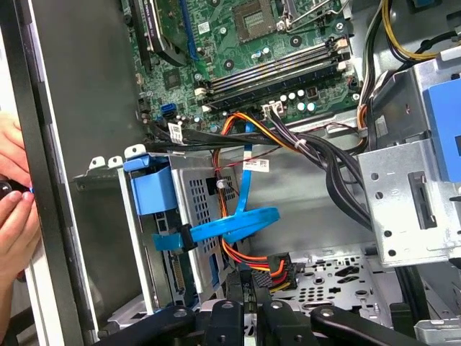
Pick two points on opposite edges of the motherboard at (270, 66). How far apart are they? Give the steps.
True span ≈ 25.3 cm
Edges: (135, 66), (352, 66)
Span in the image = 352 − 135 = 217 px
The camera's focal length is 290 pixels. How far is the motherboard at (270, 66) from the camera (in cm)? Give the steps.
Depth = focal length × true span / span in the image = 290 × 25.3 / 217 = 33.8 cm
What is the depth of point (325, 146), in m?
0.235
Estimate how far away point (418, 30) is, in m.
0.270
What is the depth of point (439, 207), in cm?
13.9
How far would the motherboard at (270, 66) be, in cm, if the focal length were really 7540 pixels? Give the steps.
Depth = focal length × true span / span in the image = 7540 × 25.3 / 217 = 879.1 cm
